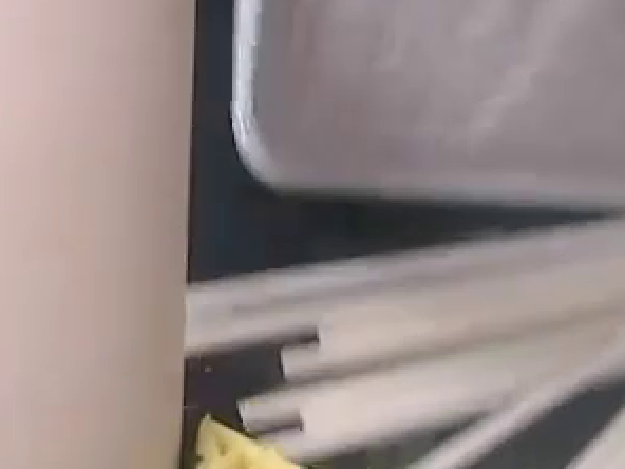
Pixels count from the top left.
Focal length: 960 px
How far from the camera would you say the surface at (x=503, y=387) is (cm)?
~28.5 cm
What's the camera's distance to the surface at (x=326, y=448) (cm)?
~27.3 cm
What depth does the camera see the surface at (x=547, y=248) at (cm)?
~29.9 cm
